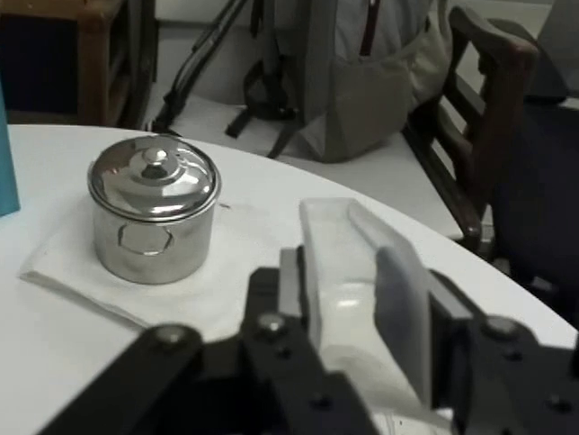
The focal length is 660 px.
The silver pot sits 46 cm from the camera.
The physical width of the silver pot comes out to 9 cm.
